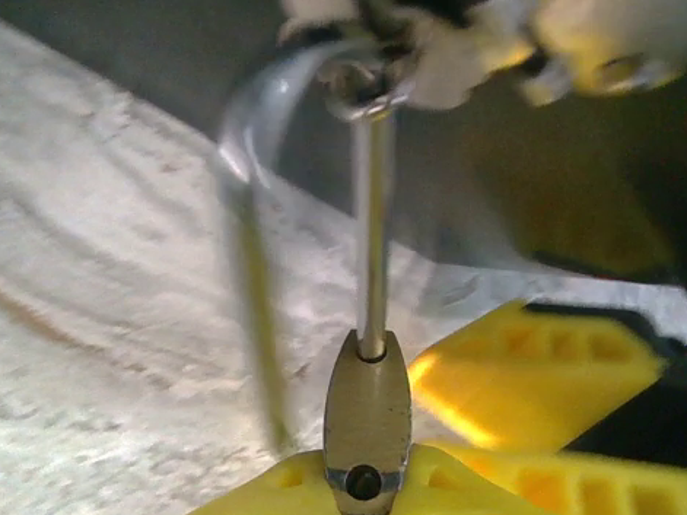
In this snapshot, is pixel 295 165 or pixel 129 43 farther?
pixel 295 165

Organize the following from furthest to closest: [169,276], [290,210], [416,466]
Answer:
[290,210]
[169,276]
[416,466]

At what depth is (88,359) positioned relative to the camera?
9.6 centimetres

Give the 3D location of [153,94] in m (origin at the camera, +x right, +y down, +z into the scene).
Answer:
(-0.033, -0.028, 0.101)

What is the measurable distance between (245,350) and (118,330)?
3.0 cm

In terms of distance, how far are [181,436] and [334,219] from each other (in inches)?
2.40

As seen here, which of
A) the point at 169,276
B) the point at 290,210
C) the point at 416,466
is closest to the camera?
the point at 416,466

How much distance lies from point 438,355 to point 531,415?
30mm

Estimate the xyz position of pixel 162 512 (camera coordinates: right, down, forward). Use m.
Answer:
(-0.035, 0.049, 0.109)

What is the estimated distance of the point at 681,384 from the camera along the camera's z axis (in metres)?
0.144

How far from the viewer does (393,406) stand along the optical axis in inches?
3.27

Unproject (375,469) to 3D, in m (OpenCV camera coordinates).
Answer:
(0.004, 0.029, 0.078)

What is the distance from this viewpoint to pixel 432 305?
0.590 feet

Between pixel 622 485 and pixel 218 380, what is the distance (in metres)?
0.088

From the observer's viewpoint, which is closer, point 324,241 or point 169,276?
point 169,276

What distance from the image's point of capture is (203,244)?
11.1cm

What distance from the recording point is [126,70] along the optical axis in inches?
3.80

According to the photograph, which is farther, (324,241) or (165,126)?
(324,241)

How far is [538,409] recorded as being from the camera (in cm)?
14.9

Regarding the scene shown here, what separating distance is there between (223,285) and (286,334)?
22 millimetres

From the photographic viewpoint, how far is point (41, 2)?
3.37 inches

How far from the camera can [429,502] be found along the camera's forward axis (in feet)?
0.238

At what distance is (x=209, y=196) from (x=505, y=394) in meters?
0.092
